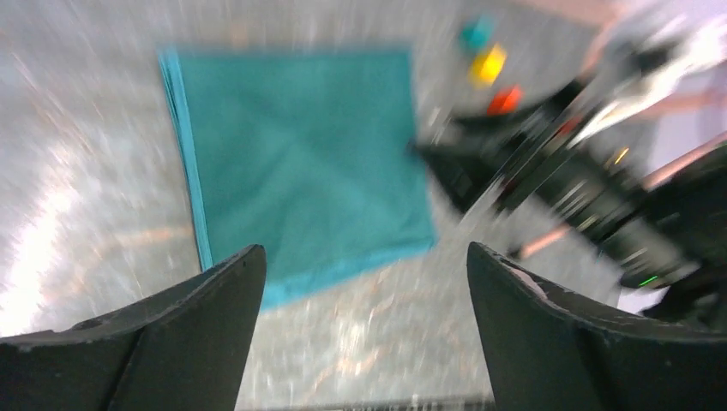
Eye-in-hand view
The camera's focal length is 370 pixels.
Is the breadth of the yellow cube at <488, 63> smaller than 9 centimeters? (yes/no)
yes
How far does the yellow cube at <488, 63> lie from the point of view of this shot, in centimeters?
It's roughly 47.4 centimeters from the lens.
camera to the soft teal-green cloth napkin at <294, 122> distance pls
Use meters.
0.358 meters or so.
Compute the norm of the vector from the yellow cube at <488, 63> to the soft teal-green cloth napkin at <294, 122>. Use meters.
About 0.273 meters.
